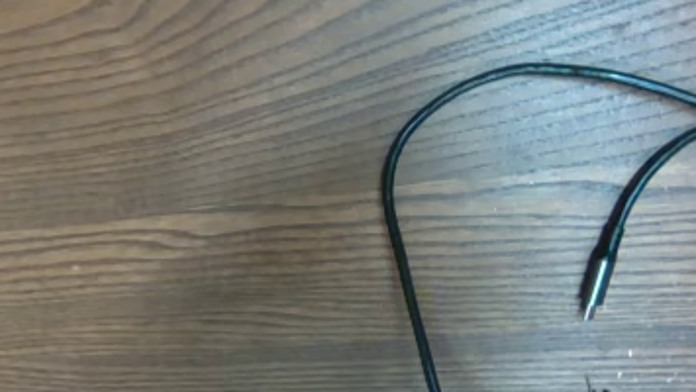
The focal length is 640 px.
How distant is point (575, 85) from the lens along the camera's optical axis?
0.951 ft

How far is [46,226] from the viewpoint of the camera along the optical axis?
0.328 m

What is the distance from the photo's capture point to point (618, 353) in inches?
11.62

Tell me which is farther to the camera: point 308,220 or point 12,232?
point 12,232

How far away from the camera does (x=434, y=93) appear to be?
29.8cm

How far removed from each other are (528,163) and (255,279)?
0.457 ft

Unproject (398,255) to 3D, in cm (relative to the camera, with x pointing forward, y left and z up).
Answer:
(30.3, -2.3, -2.8)

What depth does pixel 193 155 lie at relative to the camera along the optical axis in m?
0.314

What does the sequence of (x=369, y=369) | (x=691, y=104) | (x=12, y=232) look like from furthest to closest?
1. (x=12, y=232)
2. (x=369, y=369)
3. (x=691, y=104)

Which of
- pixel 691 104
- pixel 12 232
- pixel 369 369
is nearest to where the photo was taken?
pixel 691 104

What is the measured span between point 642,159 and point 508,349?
0.102 meters

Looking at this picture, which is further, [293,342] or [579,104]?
[293,342]

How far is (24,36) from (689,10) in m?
0.316

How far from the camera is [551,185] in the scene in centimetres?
29.4

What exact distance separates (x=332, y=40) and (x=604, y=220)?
0.483ft

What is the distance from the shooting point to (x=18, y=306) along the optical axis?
0.333 meters

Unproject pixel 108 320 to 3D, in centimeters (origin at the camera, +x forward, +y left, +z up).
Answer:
(32.7, 12.7, -6.6)

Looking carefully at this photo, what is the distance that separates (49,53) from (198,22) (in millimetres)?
84

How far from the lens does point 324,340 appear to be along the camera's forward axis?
12.29 inches

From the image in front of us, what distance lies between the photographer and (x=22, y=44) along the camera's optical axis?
32.3cm

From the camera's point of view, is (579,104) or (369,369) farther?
(369,369)

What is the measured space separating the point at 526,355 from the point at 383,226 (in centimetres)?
8.8

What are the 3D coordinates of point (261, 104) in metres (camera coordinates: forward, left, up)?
(0.308, 0.042, 0.044)
